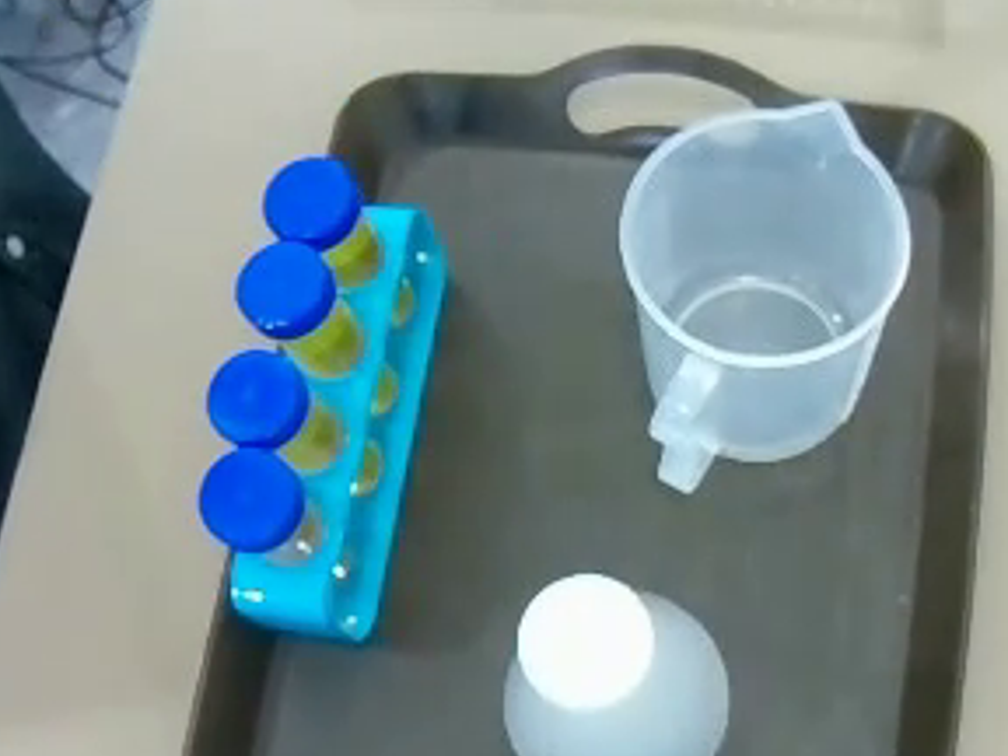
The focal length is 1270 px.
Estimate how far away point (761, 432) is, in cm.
44.0
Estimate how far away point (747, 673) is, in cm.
47.0
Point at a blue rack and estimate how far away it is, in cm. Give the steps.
Pixel: (327, 593)
Opposite edges: (294, 633), (400, 208)
Apparent span = √((400 − 294)² + (633 − 208)²) = 438 px
Actual span ≈ 17.3 cm
Depth = focal length × actual span ÷ apparent span = 1270 × 17.3 ÷ 438 = 50.2 cm
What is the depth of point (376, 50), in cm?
59.7
